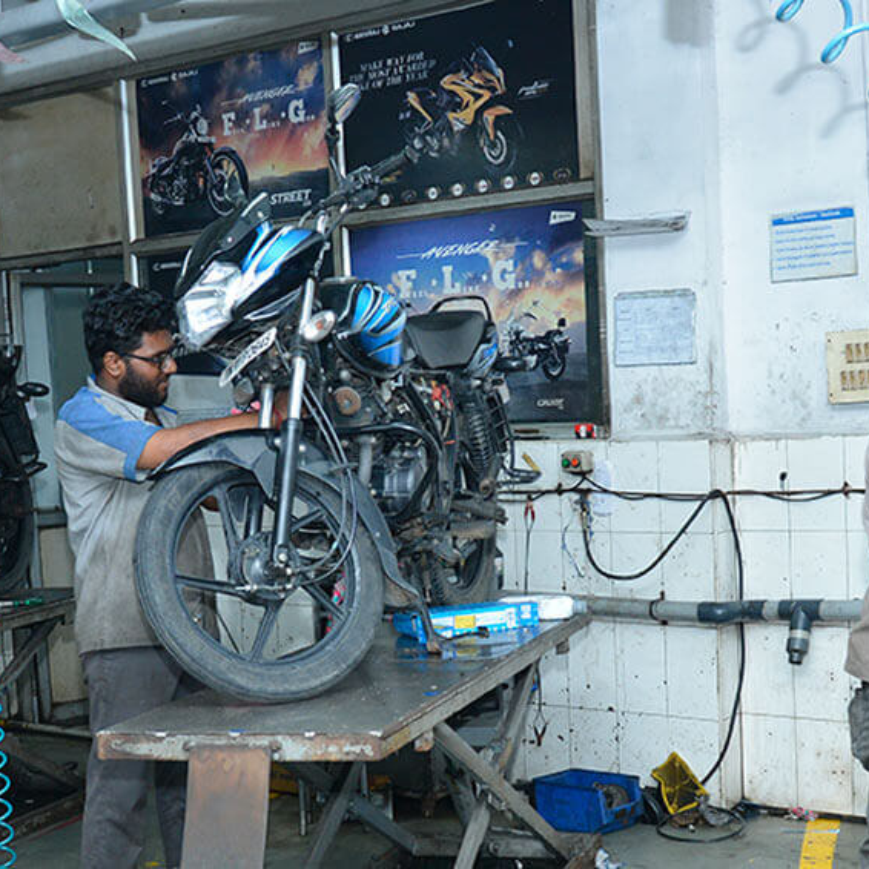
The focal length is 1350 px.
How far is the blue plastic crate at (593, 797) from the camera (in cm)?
434.4
